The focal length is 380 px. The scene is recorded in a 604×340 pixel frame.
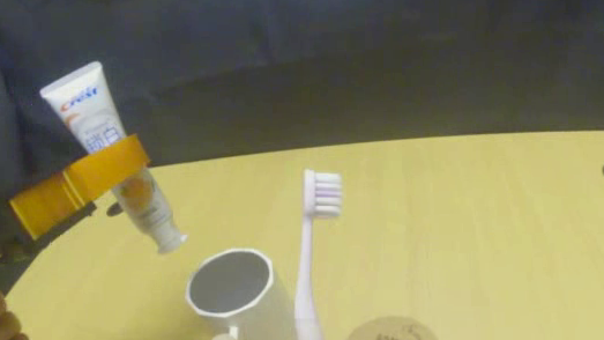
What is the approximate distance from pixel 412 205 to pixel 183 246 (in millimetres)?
333

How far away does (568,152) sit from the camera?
1.607ft

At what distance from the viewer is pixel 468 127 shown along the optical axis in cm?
57.9

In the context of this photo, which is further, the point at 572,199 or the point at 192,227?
the point at 192,227

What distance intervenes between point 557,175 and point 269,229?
43.3cm

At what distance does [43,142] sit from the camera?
2.738 ft

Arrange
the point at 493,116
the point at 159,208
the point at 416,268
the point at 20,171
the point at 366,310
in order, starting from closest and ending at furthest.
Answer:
the point at 159,208 → the point at 366,310 → the point at 416,268 → the point at 493,116 → the point at 20,171

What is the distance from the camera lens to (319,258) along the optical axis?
434 millimetres

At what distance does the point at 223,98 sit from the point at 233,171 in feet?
0.508

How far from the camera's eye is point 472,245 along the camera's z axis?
1.275 feet

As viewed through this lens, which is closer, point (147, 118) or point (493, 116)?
point (493, 116)

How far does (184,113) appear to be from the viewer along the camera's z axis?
27.46 inches

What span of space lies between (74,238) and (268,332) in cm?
53.3

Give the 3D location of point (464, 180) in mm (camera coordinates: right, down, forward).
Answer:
(235, 13, 499)

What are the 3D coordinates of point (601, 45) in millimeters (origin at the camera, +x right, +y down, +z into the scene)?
(465, -248, 412)

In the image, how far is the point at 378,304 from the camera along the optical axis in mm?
348

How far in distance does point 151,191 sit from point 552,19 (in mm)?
584

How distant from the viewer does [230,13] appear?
0.569 metres

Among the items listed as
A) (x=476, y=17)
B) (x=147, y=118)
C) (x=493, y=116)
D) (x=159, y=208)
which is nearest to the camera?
(x=159, y=208)

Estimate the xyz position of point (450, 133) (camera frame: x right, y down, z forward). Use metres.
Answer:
(0.252, -0.076, 0.595)

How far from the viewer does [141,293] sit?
434 millimetres

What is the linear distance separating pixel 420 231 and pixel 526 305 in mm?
171

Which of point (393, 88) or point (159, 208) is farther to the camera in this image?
point (393, 88)
